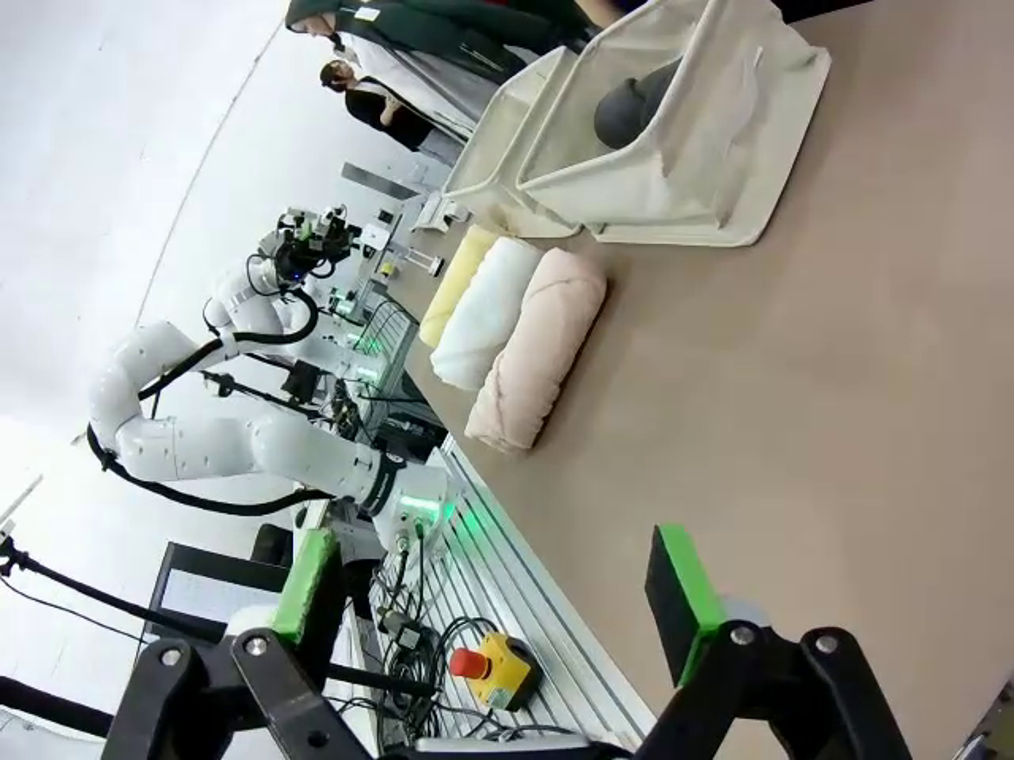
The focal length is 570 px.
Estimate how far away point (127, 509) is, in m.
3.561
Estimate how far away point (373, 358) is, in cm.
227.7
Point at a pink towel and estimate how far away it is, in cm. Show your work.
Location: (537, 369)
Edge pixels: (494, 447), (584, 256)
Apparent size = sqrt((584 - 494)**2 + (447 - 256)**2) = 211 px
Actual size ~ 21.4 cm
Depth = focal length * actual size / apparent size = 570 * 21.4 / 211 = 57.8 cm
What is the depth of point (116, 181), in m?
3.539
